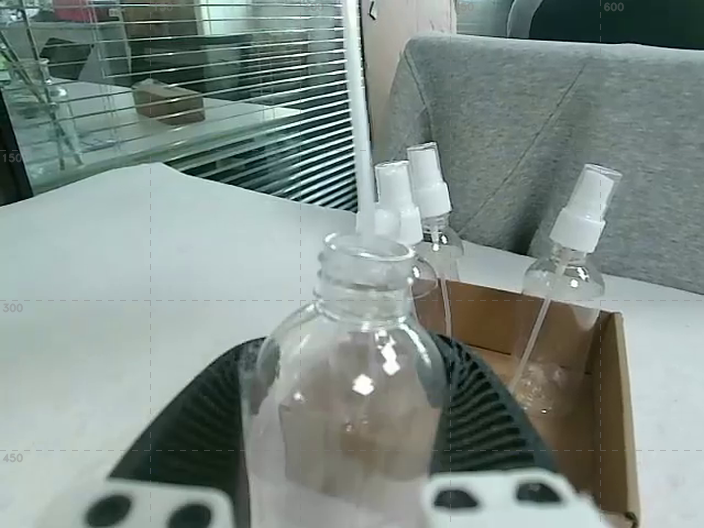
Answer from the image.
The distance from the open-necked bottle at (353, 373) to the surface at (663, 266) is 49.2 cm.
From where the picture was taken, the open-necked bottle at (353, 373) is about 10.9 cm away.
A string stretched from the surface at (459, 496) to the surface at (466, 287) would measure 32.2 cm.
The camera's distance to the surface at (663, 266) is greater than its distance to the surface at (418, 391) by 38.5 cm.
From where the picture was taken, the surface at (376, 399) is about 10.9 cm away.
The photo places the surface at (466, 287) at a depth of 39.4 cm.
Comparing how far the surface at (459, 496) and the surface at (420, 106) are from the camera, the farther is the surface at (420, 106).
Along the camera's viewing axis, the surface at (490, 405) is 10.3 cm out.
